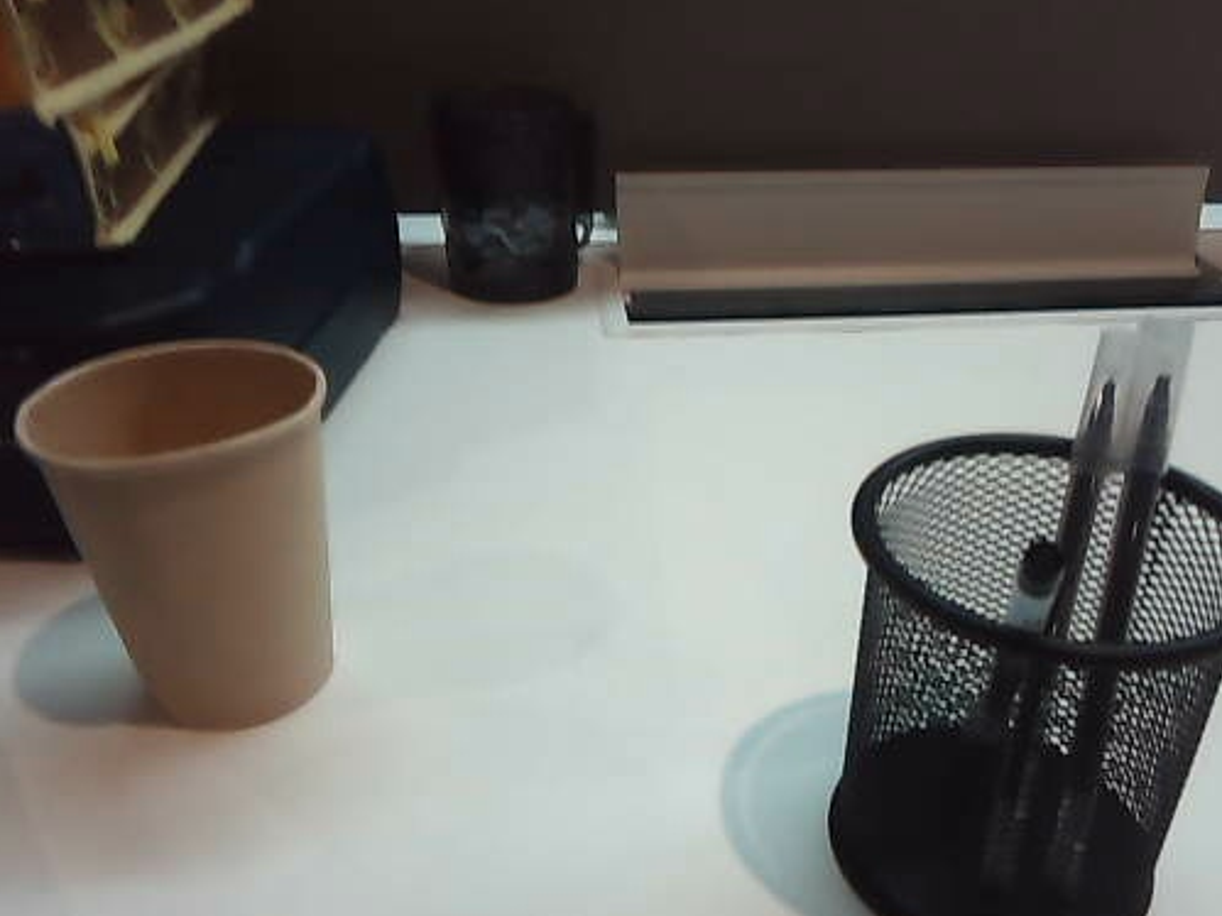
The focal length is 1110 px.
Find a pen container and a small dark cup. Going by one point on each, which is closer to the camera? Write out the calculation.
Pen container: at (1054, 691), depth ~ 22.0 cm
Small dark cup: at (510, 194), depth ~ 59.9 cm
Depths: 22.0 < 59.9
Answer: pen container
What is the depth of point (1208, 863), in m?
0.294
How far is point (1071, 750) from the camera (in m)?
0.229
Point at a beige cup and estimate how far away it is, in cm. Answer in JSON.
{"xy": [184, 544], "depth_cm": 28.6}
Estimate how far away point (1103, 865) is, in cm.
25.2
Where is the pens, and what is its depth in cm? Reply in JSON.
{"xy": [1144, 446], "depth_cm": 26.4}
